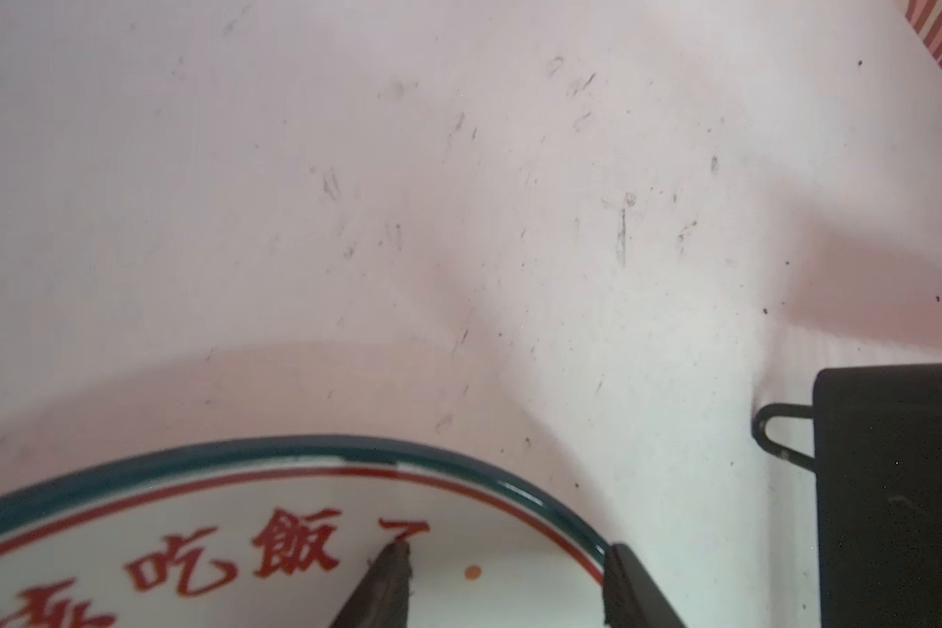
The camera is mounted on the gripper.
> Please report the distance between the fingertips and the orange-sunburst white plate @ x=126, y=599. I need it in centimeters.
6.8
